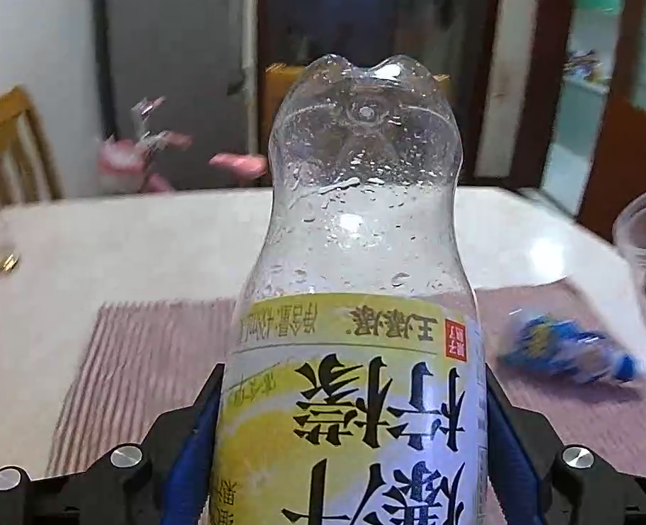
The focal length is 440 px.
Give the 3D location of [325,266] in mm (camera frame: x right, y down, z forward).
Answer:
(0, 1, 103)

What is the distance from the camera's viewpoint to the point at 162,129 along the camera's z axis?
5.715 ft

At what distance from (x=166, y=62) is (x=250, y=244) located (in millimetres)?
1395

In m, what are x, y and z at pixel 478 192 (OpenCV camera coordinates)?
(0.301, -0.135, 0.802)

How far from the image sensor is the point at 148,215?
668 mm

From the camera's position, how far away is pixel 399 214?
112mm

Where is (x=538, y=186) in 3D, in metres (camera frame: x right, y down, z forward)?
(1.622, -0.575, 2.975)

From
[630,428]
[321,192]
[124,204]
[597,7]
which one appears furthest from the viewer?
[597,7]

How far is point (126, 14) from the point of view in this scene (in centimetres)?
145.4

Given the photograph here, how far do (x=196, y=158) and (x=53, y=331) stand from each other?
5.003 feet

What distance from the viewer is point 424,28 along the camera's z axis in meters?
2.51

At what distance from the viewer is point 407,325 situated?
91 millimetres

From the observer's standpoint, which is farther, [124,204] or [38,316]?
[124,204]

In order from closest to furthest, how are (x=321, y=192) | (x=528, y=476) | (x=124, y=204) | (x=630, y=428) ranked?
(x=528, y=476)
(x=321, y=192)
(x=630, y=428)
(x=124, y=204)

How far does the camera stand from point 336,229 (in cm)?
11.0

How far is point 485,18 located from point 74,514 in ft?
9.85

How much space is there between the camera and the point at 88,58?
58.40 inches

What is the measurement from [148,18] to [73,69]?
0.38 metres

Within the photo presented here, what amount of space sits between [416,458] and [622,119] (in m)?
2.40

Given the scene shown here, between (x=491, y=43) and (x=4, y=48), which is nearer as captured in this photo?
(x=4, y=48)

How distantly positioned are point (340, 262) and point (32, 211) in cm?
80.4

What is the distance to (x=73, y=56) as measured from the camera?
134.1 centimetres

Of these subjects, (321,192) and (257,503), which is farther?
(321,192)
